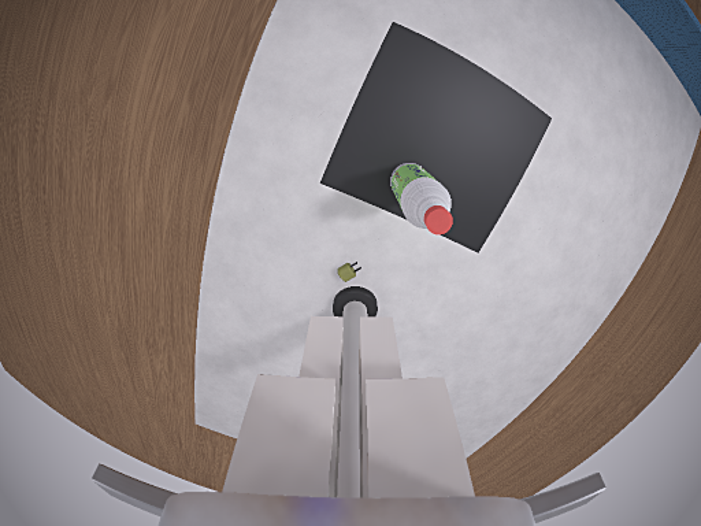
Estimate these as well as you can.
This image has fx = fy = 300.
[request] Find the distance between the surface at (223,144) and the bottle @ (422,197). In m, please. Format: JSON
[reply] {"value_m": 1.075}
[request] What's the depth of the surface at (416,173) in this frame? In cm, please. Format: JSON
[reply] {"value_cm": 40.0}
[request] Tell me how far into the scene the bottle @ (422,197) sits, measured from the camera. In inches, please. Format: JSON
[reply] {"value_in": 13.5}
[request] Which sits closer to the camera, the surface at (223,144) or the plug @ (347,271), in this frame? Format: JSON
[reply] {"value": "plug @ (347,271)"}
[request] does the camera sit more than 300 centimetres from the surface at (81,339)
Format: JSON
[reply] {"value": false}
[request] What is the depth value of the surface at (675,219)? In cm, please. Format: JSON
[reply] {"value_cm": 118.6}
